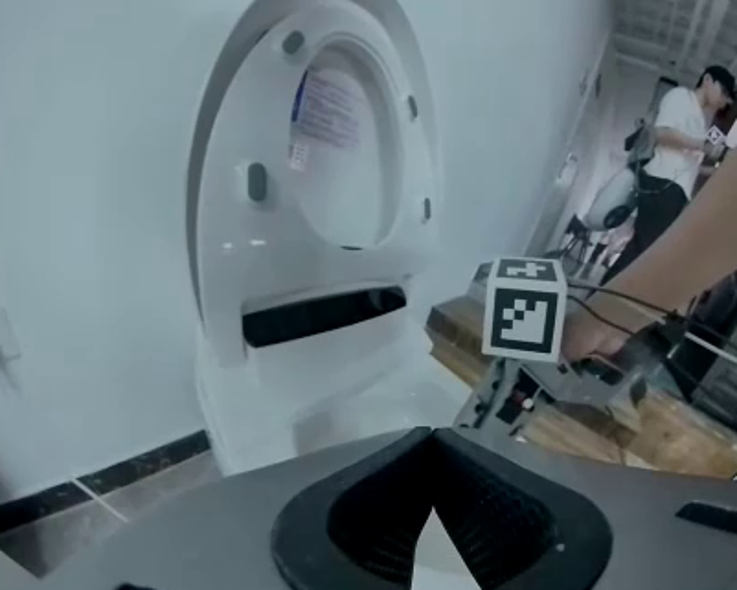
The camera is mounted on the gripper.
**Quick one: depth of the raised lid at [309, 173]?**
Around 39.7cm.

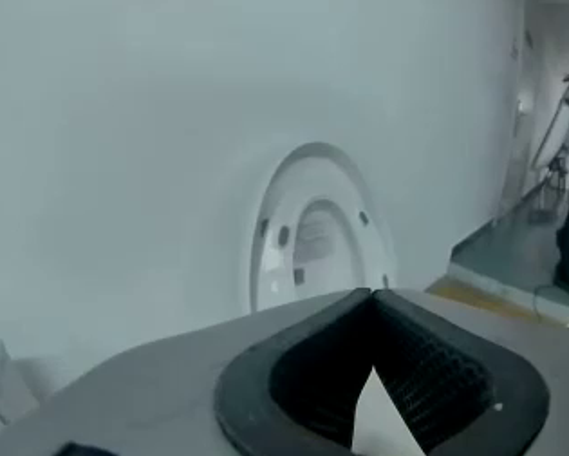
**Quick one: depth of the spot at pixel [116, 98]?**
Around 45.1cm.

